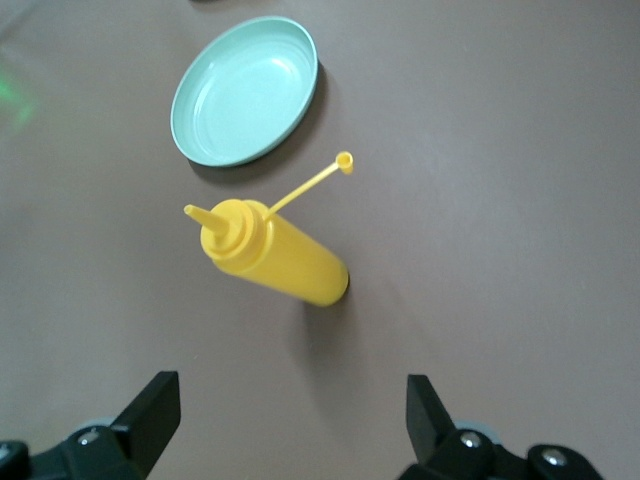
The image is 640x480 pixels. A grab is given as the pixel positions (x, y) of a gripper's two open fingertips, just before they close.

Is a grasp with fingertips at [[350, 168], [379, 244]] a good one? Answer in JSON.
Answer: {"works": false, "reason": "off_balance"}

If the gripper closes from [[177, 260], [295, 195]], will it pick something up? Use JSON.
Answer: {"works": true}

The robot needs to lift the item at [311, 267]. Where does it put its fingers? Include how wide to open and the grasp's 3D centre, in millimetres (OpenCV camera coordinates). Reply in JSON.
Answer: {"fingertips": [[226, 185], [249, 282]], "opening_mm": 67, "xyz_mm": [-49, -6, 225]}

